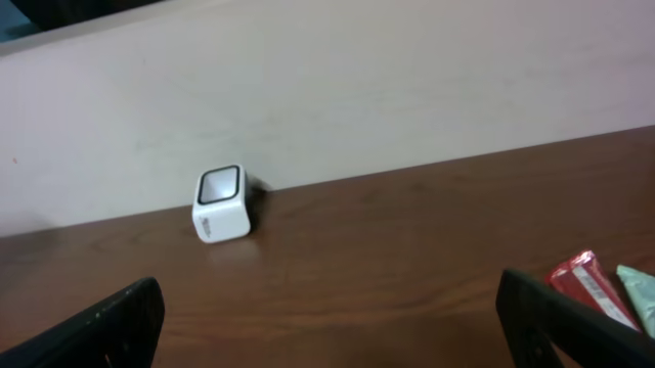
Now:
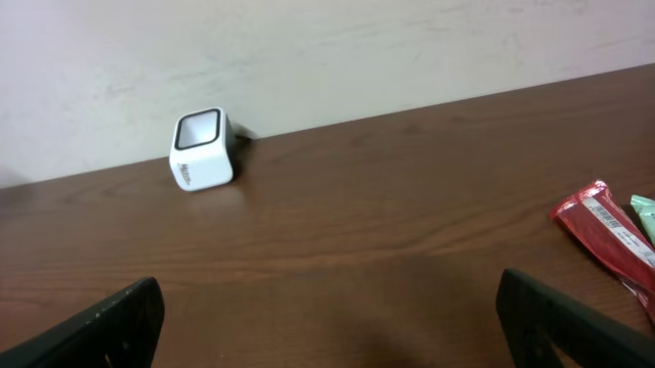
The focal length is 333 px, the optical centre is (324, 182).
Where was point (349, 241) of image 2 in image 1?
[360, 299]
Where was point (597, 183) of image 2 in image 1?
[585, 253]
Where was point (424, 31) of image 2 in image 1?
[428, 98]
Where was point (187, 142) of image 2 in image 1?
[209, 197]
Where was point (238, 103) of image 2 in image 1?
[256, 158]
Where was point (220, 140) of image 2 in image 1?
[239, 196]
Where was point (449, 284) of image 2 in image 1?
[454, 347]
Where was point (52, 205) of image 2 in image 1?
[80, 252]
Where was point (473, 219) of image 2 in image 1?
[475, 281]
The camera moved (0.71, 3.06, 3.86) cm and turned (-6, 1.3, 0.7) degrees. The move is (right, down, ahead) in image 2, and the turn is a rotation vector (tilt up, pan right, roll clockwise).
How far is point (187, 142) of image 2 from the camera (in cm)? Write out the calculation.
Match in image 1: (209, 197)
Lens distortion: small
Corrected for the turn = (209, 197) rotated by (6, -1.3, -0.7) degrees = (200, 164)
Disparity in y = 164 − 142 = 22 px
Pixels from centre = 164 − 182 = -18 px
Depth = (focal length × move down − pixels from centre × move ahead) ÷ disparity = (333 × 3.06 − (-18) × 3.86) ÷ 22 = (1018.98 − (-69.48)) ÷ 22 = 1088.46 ÷ 22 = 49.5 cm
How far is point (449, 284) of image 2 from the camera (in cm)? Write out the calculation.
Match in image 1: (454, 347)
Lens distortion: small
Corrected for the turn = (454, 347) rotated by (6, -1.3, -0.7) degrees = (442, 303)
Disparity in y = 303 − 284 = 19 px
Pixels from centre = 303 − 182 = 121 px
Depth = (focal length × move down − pixels from centre × move ahead) ÷ disparity = (333 × 3.06 − 121 × 3.86) ÷ 19 = (1018.98 − 467.06) ÷ 19 = 551.92 ÷ 19 = 29.0 cm
